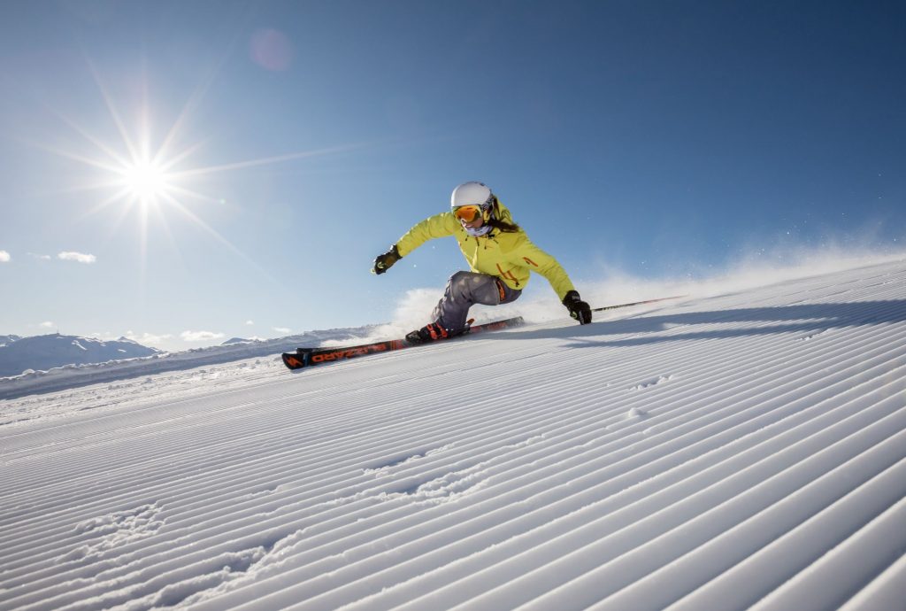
Operator: What's the 3D distance the yellow jacket near 492,251 to the ski near 376,347? I need it in cm. No need to be exact.
Robot: 100
Operator: How wide is the ski near 376,347, so I know how far to open the claw? I need it in cm. No need to be exact.
Robot: 7
Operator: What does the gray ski pants measure across? I need it in cm. No need to be exact.
Robot: 36
Operator: How long is the ski near 376,347? I need it in cm. No need to be exact.
Robot: 157
